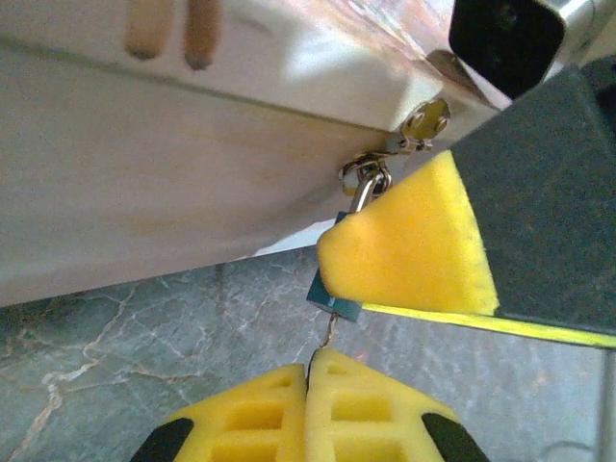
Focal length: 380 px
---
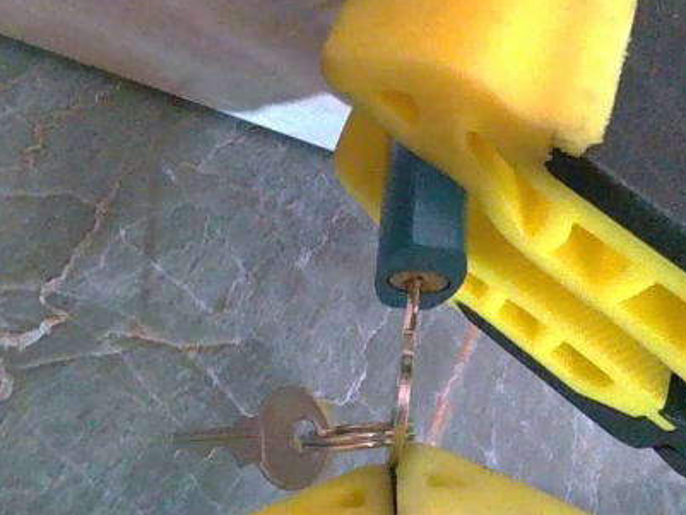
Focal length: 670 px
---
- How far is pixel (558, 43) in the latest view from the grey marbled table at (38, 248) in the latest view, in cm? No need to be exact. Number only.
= 9
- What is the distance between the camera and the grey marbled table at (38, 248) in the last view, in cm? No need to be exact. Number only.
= 11
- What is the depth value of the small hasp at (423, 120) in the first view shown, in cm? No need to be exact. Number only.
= 10
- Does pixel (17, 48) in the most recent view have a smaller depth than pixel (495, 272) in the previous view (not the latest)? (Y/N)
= N
